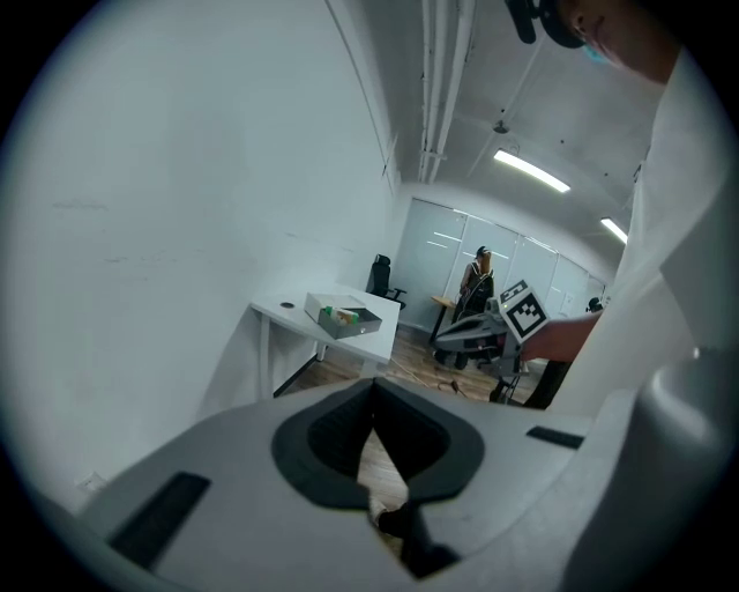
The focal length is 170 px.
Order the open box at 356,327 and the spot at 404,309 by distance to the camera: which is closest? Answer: The open box at 356,327
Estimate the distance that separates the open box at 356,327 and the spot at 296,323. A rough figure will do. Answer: About 22 cm
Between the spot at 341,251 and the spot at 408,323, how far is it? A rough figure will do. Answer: About 225 cm
